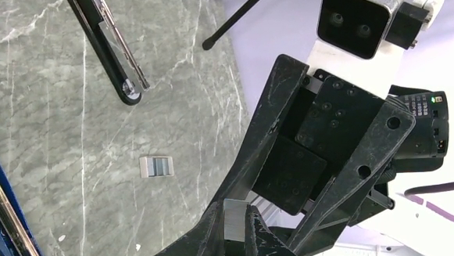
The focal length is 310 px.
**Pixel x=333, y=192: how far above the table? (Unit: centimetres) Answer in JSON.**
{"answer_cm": 29.9}

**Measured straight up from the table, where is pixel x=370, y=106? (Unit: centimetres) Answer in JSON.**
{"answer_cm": 32.1}

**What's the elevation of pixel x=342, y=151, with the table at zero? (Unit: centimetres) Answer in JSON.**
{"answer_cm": 30.1}

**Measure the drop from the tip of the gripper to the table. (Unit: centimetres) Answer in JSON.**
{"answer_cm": 26.3}

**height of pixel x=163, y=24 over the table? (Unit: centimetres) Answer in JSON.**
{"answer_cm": 0.0}

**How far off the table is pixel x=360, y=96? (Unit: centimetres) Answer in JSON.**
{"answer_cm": 31.6}

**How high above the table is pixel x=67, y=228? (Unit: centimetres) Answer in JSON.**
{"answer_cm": 0.0}

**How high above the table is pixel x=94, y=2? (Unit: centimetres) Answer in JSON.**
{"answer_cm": 3.0}

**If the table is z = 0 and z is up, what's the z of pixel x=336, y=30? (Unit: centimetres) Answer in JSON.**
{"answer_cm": 30.7}

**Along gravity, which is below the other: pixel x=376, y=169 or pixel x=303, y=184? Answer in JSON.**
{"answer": "pixel x=303, y=184"}

